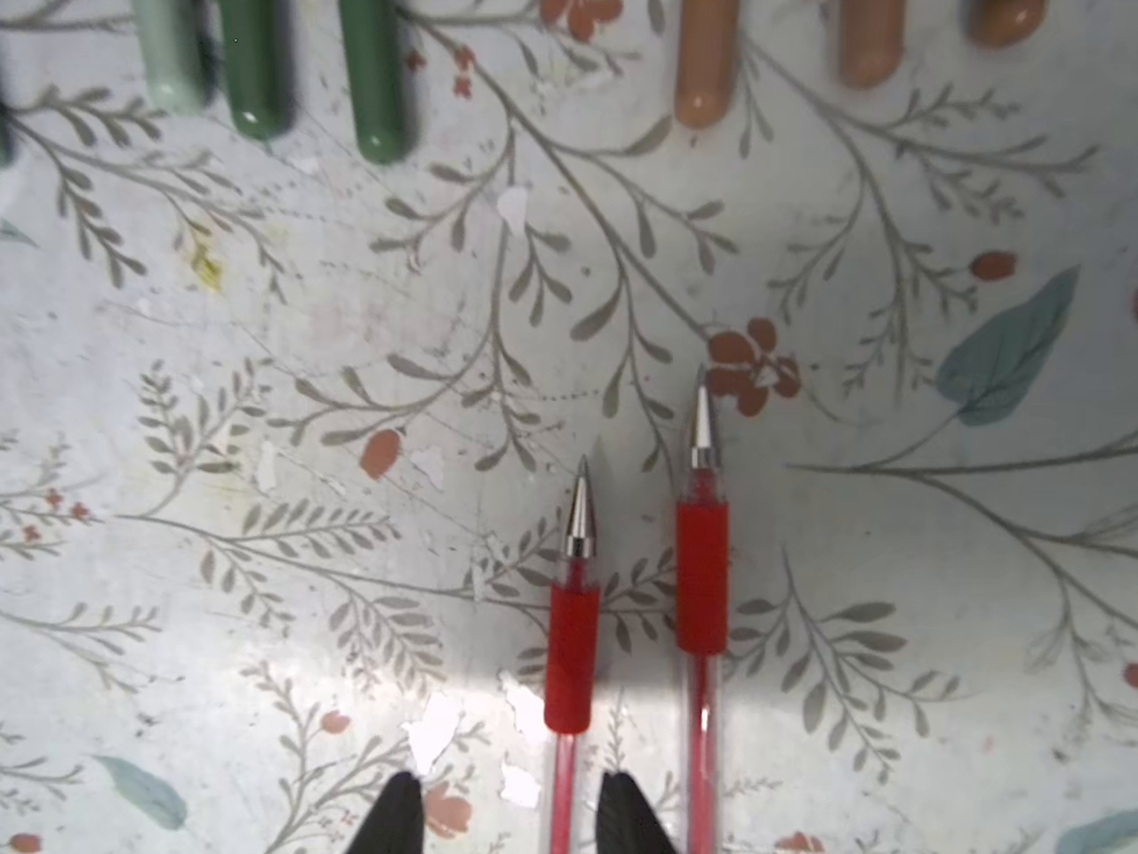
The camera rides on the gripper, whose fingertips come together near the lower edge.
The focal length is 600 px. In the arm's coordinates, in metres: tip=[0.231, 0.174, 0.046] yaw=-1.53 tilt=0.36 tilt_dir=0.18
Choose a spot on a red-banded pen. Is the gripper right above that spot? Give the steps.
Red-banded pen: pixel (568, 648)
Going straight down, the gripper lands at: (531, 688)
Gap right in the picture: about 0.007 m
Gap up in the picture: about 0.012 m
Picture right, in the arm's axes = (cos(yaw), sin(yaw)) = (cos(-1.53), sin(-1.53)) = (0.041, -0.999)
Picture up, in the arm's axes = (-sin(yaw), cos(yaw)) = (0.999, 0.041)
Move = gap right * picture right + gap up * picture up = 0.007 * (0.041, -0.999) + 0.012 * (0.999, 0.041) = (0.012, -0.007) m
Target = tip + move = (0.231, 0.174) + (0.012, -0.007) = (0.243, 0.167) m
Length of the move = sqrt(0.012^2 + (-0.007)^2) = 0.014 m
Lined up (within 0.02 m)? 0.014 < 0.02, so yes
